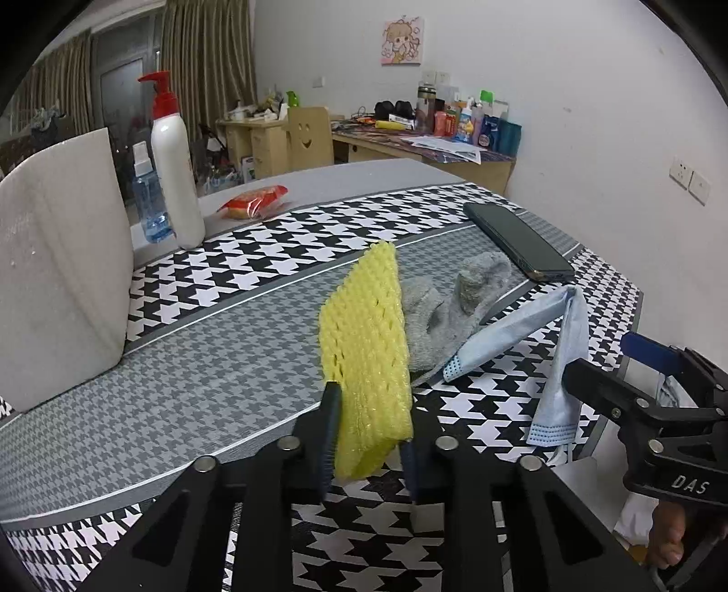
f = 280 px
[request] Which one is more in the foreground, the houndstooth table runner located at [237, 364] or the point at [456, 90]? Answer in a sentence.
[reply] That's the houndstooth table runner located at [237, 364].
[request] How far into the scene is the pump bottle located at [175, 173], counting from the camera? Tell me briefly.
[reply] 19.4 cm, roughly.
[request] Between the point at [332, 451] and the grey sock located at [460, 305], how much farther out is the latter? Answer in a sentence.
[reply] The gap is 8.8 cm.
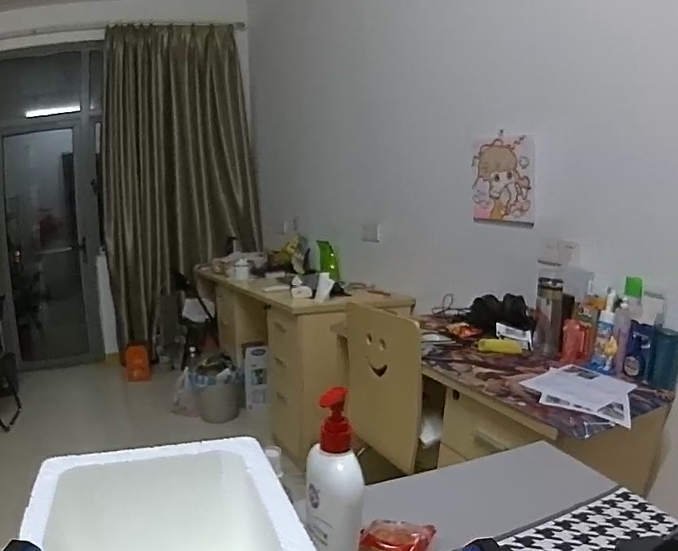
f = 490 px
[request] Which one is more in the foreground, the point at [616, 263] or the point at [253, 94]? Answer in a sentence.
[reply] That's the point at [616, 263].
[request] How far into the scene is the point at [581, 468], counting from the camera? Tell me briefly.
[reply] 66.2 cm, roughly.
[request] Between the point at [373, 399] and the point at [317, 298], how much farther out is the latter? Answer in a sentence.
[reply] The gap is 70.3 cm.
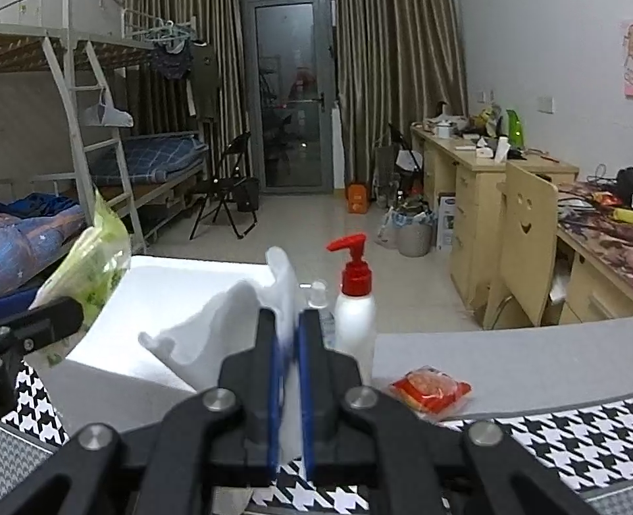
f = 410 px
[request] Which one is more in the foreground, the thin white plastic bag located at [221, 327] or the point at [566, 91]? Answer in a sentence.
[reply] That's the thin white plastic bag located at [221, 327].
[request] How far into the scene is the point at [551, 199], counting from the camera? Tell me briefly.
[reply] 92.0 cm, roughly.
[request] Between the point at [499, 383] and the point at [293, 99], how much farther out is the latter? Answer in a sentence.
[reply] The gap is 332.5 cm.
